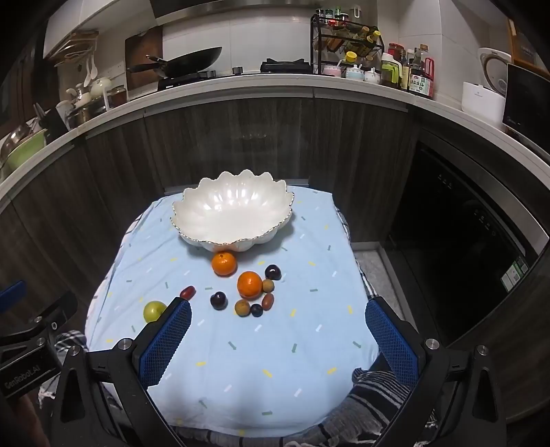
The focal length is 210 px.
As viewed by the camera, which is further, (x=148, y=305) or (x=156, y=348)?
(x=148, y=305)

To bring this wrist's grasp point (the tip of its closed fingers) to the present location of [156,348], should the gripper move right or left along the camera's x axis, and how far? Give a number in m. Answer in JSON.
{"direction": "left", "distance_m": 0.050}

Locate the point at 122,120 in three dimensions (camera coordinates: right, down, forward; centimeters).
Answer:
(-58.3, -43.8, 54.3)

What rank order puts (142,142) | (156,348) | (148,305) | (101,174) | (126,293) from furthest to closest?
(101,174) > (142,142) > (126,293) > (148,305) > (156,348)

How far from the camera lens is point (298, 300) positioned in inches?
13.97

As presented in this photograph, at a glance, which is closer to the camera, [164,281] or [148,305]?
[148,305]

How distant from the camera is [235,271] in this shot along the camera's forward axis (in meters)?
0.407

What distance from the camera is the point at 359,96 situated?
0.552 metres

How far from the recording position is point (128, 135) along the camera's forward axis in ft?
1.941

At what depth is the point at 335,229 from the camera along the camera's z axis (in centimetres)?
47.8

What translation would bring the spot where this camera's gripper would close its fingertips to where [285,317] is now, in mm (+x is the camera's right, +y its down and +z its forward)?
(11, 95, 202)

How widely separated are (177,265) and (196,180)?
0.457 m

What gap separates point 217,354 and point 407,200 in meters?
0.836

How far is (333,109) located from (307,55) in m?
0.625

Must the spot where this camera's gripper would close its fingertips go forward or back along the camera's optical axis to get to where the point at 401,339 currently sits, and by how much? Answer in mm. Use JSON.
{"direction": "back", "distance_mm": 60}

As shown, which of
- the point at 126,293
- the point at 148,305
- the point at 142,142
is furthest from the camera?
the point at 142,142

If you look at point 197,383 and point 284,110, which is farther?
point 284,110

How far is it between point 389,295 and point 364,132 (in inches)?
28.28

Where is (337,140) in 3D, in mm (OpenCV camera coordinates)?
(206, -339, 667)

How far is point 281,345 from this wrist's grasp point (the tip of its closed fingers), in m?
0.208

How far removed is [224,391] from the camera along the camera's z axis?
235 millimetres

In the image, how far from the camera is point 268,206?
1.774 ft

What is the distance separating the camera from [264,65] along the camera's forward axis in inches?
24.97

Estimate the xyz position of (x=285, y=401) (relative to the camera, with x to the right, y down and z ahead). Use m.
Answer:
(0.010, 0.225, 0.227)

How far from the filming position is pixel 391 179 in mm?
769

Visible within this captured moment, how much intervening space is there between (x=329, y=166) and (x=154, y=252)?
0.640m

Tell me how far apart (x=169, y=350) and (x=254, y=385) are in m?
0.232
